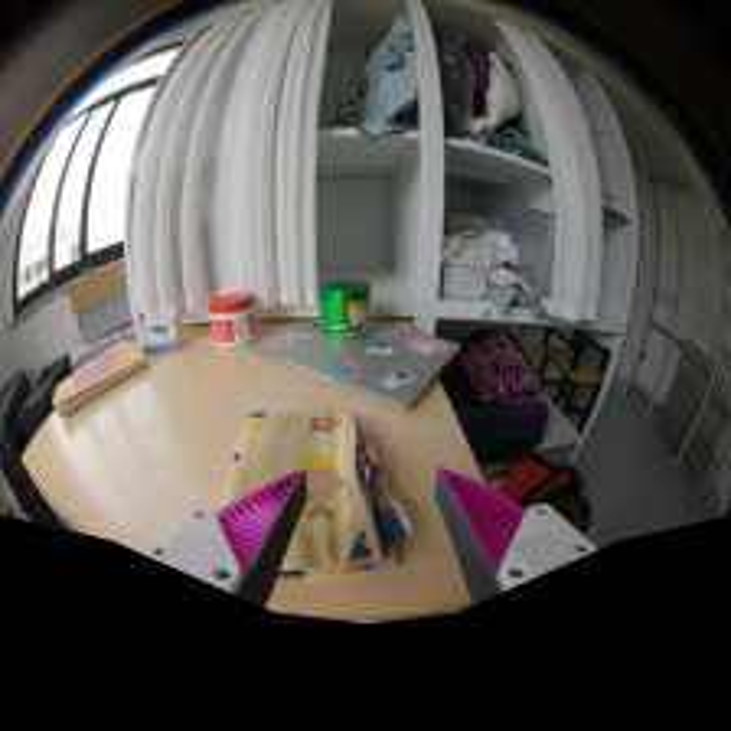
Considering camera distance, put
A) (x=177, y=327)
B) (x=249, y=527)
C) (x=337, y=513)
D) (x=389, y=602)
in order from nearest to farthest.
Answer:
(x=249, y=527) < (x=389, y=602) < (x=337, y=513) < (x=177, y=327)

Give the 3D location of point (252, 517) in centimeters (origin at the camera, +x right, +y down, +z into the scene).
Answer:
(-4.6, 6.2, 9.7)

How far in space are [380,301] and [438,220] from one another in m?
0.234

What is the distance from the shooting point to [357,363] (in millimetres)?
409

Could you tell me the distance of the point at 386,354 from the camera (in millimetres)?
436

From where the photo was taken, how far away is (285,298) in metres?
0.565

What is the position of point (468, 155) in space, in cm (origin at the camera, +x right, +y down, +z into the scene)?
(26.3, -54.0, 54.9)

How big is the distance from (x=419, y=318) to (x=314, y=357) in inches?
12.17

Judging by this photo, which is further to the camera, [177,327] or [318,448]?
[177,327]

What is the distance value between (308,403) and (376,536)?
0.691 ft

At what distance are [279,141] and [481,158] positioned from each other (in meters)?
0.504

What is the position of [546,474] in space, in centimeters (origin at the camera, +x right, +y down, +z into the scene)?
(67.9, 41.4, 85.5)

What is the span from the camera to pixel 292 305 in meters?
0.597

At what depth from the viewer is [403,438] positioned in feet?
0.958

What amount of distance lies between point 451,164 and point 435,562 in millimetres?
939

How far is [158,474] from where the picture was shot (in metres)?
0.217

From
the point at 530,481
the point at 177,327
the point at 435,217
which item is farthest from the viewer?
the point at 530,481

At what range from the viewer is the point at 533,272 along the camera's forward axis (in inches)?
23.16

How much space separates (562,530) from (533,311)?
2.212ft

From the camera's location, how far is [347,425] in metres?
0.274

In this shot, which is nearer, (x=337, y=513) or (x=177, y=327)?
(x=337, y=513)

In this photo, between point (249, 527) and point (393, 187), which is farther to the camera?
point (393, 187)

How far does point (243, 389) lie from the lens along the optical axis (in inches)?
14.55
